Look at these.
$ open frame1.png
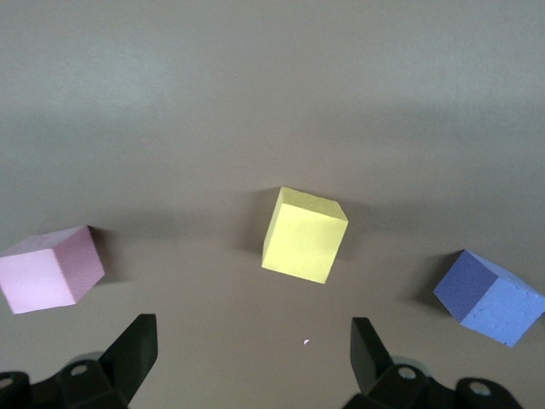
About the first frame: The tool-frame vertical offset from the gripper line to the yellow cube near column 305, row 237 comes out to 1.1 inches up.
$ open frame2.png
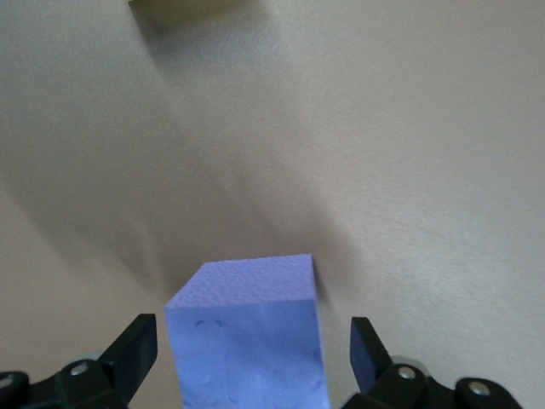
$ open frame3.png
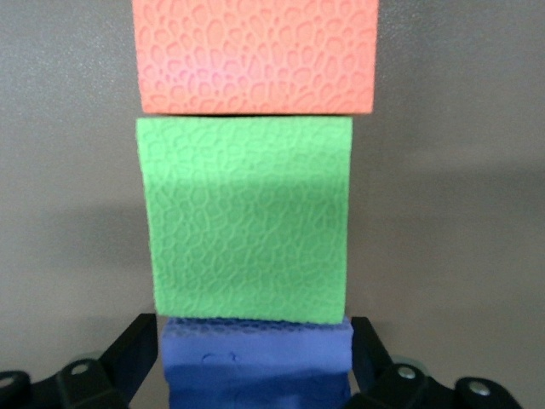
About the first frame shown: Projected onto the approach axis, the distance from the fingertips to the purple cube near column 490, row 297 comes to 5.4 inches.
